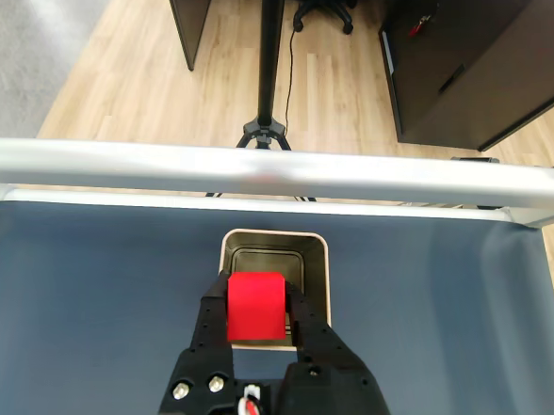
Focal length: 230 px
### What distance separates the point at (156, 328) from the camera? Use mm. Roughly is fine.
It's about 214 millimetres away.

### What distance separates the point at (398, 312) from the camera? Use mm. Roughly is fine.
It's about 240 millimetres away.

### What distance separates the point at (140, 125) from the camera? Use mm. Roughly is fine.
It's about 902 millimetres away.

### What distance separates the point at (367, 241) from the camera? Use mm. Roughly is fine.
It's about 255 millimetres away.

